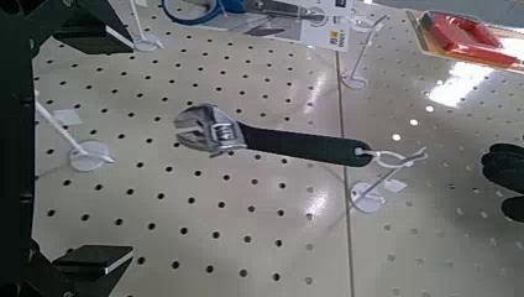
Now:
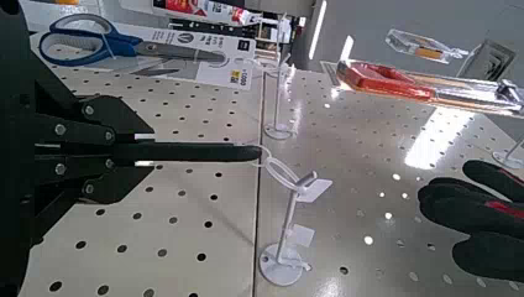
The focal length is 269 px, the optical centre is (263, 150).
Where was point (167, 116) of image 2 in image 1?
[256, 63]
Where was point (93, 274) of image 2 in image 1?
[241, 198]
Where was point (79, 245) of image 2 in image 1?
[225, 178]
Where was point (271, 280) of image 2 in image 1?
[359, 208]
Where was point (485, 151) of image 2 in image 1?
out of view
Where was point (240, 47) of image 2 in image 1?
[337, 3]
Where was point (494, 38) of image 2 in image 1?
out of view
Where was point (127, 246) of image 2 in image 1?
[258, 180]
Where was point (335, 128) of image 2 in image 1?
[403, 76]
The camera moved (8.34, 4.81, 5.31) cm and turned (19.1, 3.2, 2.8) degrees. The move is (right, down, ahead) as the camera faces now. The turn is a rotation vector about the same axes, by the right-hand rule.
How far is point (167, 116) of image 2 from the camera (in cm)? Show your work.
Match in image 1: (256, 63)
Lens distortion: small
With the camera's turn undone = (256, 63) rotated by (-19.1, -3.2, -2.8) degrees = (240, 156)
Parallax in x = 240 − 167 = 73 px
Pixels from centre = 240 − 263 = -23 px
Depth = (focal length × move right − pixels from centre × move ahead) ÷ parallax = (269 × 8.34 − (-23) × 5.31) ÷ 73 = (2243.46 − (-122.13)) ÷ 73 = 2365.59 ÷ 73 = 32.4 cm
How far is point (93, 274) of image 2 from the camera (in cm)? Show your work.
Match in image 1: (241, 198)
Lens distortion: small
With the camera's turn undone = (241, 198) rotated by (-19.1, -3.2, -2.8) degrees = (227, 303)
Parallax in x = 227 − 93 = 134 px
Pixels from centre = 227 − 263 = -36 px
Depth = (focal length × move right − pixels from centre × move ahead) ÷ parallax = (269 × 8.34 − (-36) × 5.31) ÷ 134 = (2243.46 − (-191.16)) ÷ 134 = 2434.62 ÷ 134 = 18.2 cm
